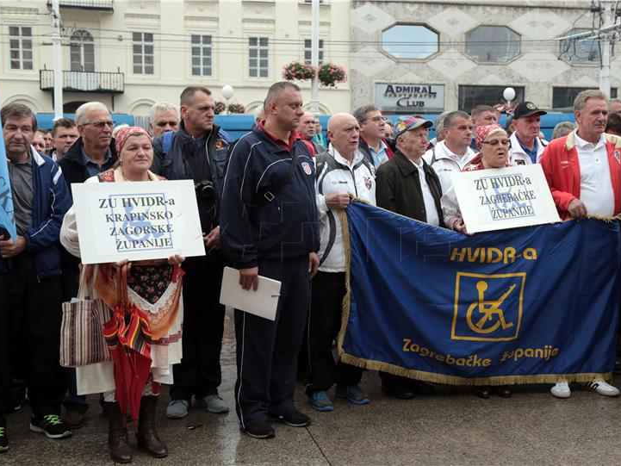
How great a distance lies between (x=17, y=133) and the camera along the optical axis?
4332mm

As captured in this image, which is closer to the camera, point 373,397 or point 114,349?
point 114,349

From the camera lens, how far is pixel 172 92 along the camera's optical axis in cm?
3240

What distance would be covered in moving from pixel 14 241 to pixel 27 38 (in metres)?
30.4

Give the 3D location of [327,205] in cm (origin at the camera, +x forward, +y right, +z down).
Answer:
(496, 12, -19)

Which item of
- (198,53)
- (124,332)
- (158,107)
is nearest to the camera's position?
(124,332)

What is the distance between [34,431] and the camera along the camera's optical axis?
4547 mm

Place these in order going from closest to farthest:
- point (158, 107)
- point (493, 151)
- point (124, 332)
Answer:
point (124, 332), point (493, 151), point (158, 107)

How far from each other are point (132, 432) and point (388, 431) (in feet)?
5.41

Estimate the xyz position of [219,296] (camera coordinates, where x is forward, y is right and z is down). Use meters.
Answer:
(4.95, -0.64, 0.45)

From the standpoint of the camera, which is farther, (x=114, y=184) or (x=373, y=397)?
(x=373, y=397)

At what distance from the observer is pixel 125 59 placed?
32141 millimetres

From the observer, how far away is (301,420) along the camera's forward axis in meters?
4.61

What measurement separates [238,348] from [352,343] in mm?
880

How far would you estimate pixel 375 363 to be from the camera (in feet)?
16.5

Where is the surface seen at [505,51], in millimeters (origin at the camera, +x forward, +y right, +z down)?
(35440, 9794, -9144)

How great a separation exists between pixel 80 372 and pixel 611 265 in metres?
3.83

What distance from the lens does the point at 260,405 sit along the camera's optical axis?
4.52 m

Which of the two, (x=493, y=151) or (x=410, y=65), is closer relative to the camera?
(x=493, y=151)

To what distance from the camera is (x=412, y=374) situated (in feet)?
16.6

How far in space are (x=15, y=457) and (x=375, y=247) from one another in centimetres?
264

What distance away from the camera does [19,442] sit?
14.4 ft

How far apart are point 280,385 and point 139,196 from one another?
155 centimetres
